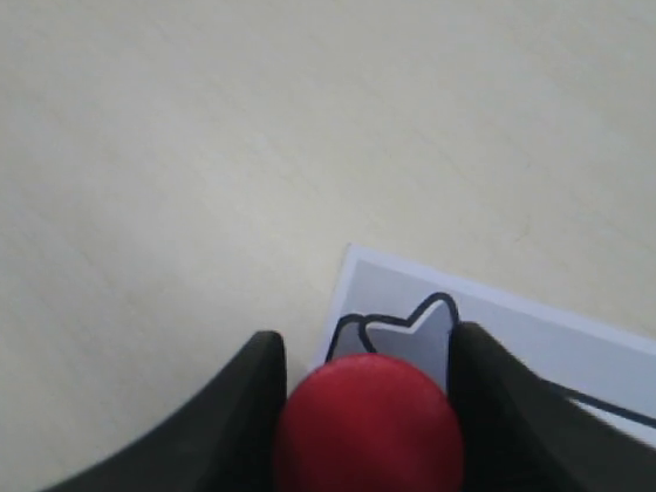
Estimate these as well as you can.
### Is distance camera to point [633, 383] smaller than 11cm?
Nope

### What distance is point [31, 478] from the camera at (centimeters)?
15.9cm

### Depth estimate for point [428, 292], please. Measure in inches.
6.5in

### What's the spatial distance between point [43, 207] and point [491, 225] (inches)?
5.2in

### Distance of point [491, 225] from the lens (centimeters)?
16.9cm

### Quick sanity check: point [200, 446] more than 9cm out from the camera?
Nope

